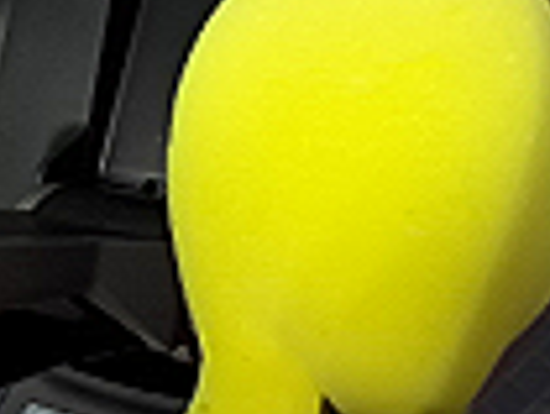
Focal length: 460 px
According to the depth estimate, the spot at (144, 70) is 49.3 cm from the camera.
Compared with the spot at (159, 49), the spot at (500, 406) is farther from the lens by 15.8 cm.
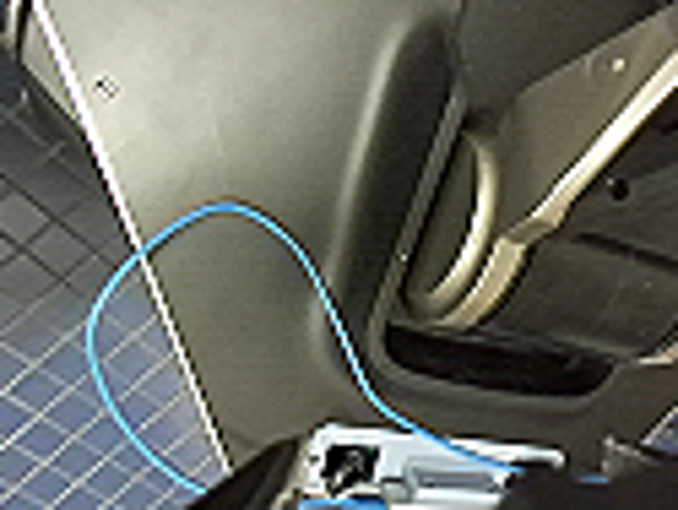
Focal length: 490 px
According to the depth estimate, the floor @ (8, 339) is 59.5 cm from the camera.
